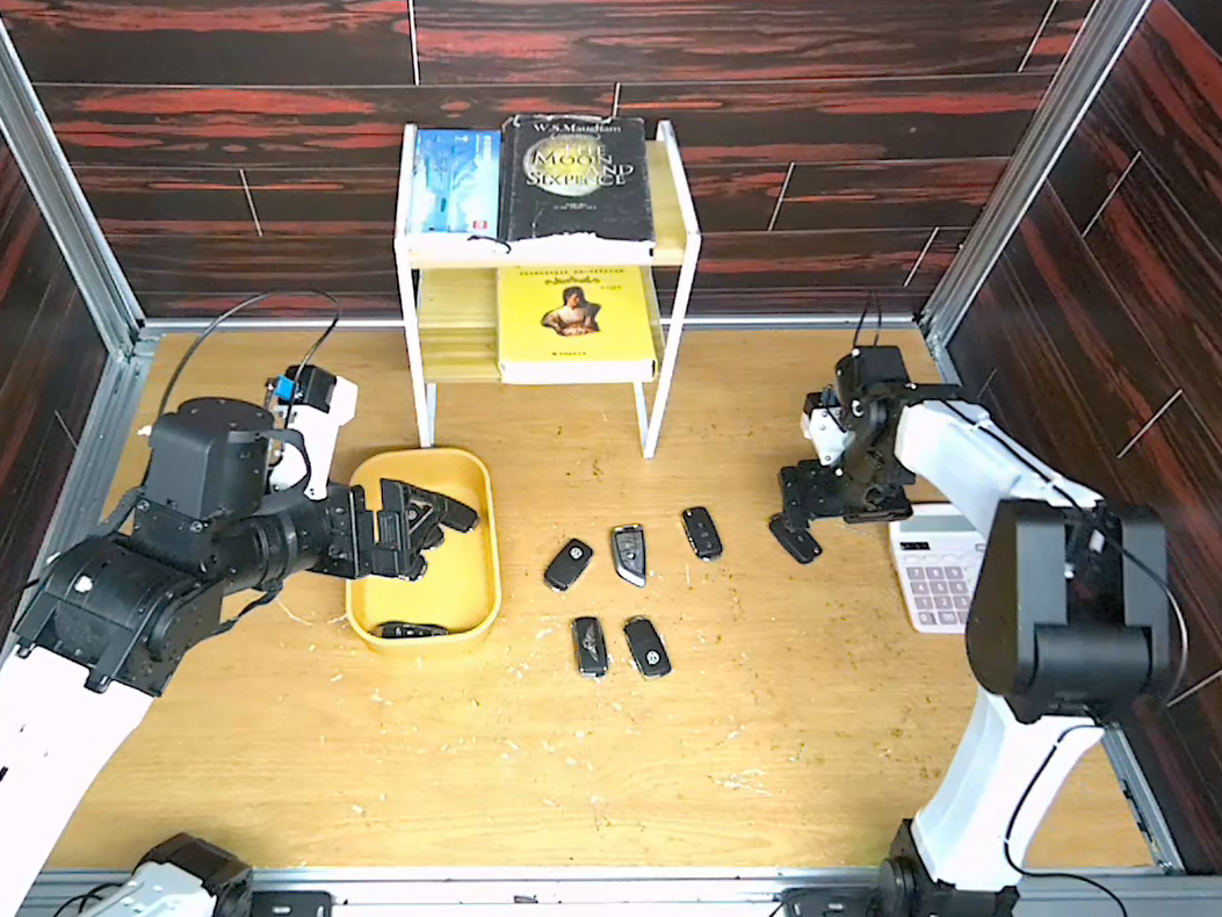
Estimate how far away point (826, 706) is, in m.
0.893
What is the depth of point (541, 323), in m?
0.968
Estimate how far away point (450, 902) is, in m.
0.785
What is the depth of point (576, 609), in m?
0.961
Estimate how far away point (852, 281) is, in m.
1.217
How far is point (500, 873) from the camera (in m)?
0.807
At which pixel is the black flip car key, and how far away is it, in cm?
(566, 565), 98.1 cm
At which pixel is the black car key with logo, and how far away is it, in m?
(646, 647), 0.914 m
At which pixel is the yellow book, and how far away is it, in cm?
(559, 322), 96.7 cm
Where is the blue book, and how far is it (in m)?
(463, 201), 0.864 m
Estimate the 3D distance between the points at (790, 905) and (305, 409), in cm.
62.1
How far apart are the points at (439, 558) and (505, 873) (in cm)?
33.3
